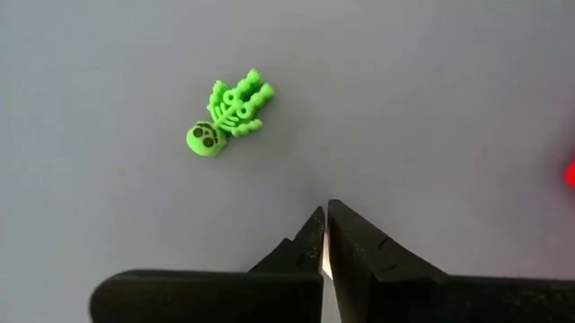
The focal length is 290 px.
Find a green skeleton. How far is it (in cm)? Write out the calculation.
Location: (234, 104)
Edge pixels: (209, 155), (256, 72)
Size in pixels = √((256 - 209)² + (155 - 72)²) = 95 px
Actual size ≈ 3.2 cm
Distance from the camera = focal length × actual size / size in pixels = 290 × 3.2 / 95 = 9.8 cm
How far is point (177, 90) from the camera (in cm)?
10.7
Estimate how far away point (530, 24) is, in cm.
10.7
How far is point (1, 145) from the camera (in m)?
0.108
